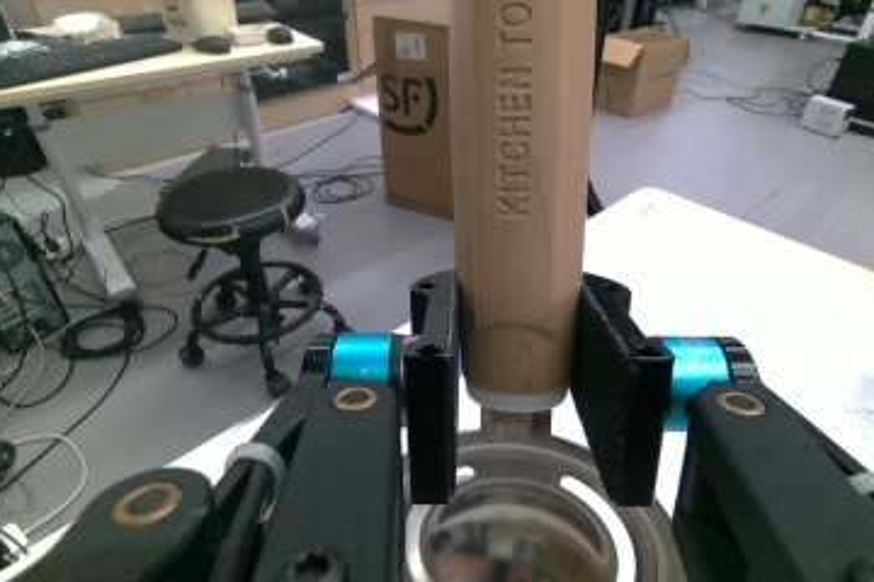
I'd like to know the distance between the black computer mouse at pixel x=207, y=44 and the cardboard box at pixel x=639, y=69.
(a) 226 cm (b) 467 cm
(a) 226 cm
